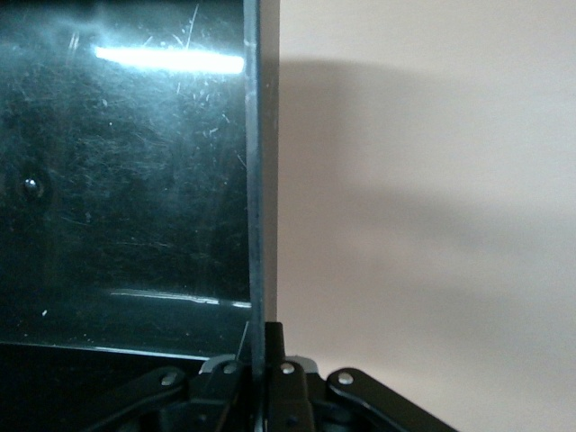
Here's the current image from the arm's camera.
The surface at x=173, y=77 appears at a camera distance of 17.9 centimeters.
The distance from the camera to the surface at x=124, y=184 is 19.6 centimeters.
In this image, the depth of the surface at x=101, y=227 is roughly 20.3 centimeters.
